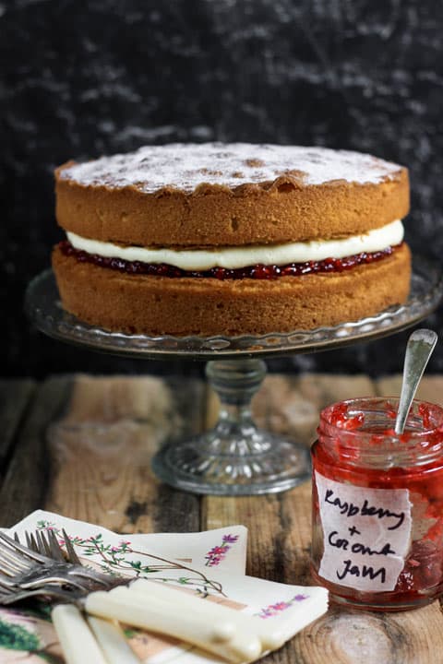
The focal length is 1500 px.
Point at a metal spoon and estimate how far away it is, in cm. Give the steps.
Location: (413, 371)
Opposite edges: (396, 432), (425, 329)
Span in pixels = sqrt((425 - 396)^2 + (432 - 329)^2) = 107 px
Real span: about 5.5 cm
Distance = focal length * real span / span in pixels = 1500 * 5.5 / 107 = 77.1 cm
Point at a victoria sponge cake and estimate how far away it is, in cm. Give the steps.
Location: (230, 240)
Opposite edges: (55, 248), (401, 234)
Span in pixels = sqrt((401 - 55)^2 + (248 - 234)^2) = 346 px
Real span: about 19.8 cm
Distance = focal length * real span / span in pixels = 1500 * 19.8 / 346 = 85.8 cm
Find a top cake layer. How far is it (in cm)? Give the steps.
Location: (228, 195)
Opposite edges: (59, 198), (408, 190)
Span in pixels = sqrt((408 - 59)^2 + (198 - 190)^2) = 349 px
Real span: about 19.9 cm
Distance = focal length * real span / span in pixels = 1500 * 19.9 / 349 = 85.5 cm
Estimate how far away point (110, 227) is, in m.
0.86
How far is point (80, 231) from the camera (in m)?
0.89
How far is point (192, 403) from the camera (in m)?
1.08
